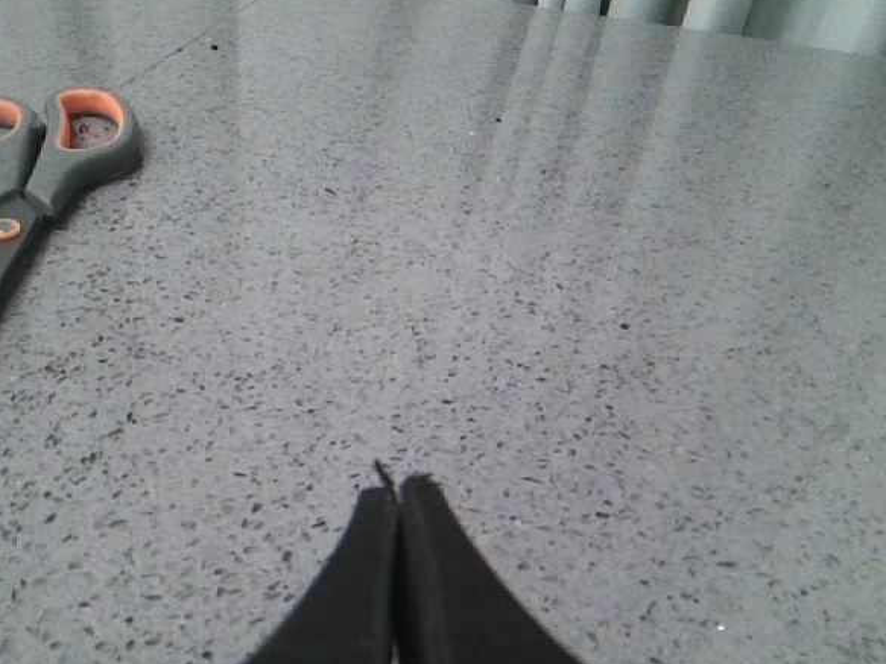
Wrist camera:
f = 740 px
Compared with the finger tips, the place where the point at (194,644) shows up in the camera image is lower.
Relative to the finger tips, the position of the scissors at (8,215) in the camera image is higher.
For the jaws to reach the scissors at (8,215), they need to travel 129 mm to the left, 22 mm up and 149 mm forward.
